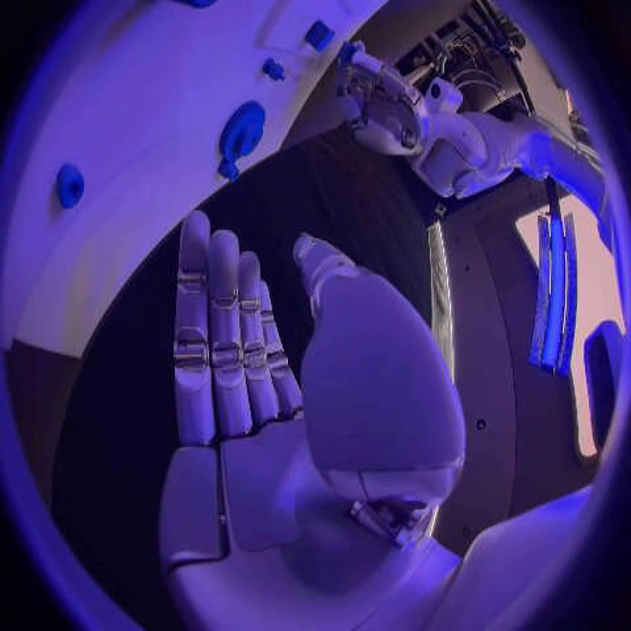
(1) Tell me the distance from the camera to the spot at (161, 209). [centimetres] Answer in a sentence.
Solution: The spot at (161, 209) appears at a camera distance of 12.0 centimetres.
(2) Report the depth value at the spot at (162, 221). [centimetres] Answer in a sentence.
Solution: Judging by eye, the spot at (162, 221) is 13.2 centimetres from the camera.
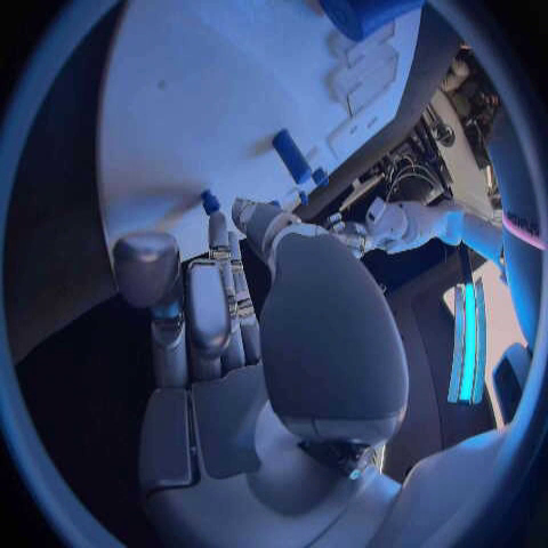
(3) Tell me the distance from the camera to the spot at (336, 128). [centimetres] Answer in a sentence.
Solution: The spot at (336, 128) appears at a camera distance of 15.6 centimetres.
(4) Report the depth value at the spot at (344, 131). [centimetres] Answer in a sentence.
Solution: Judging by eye, the spot at (344, 131) is 16.0 centimetres from the camera.
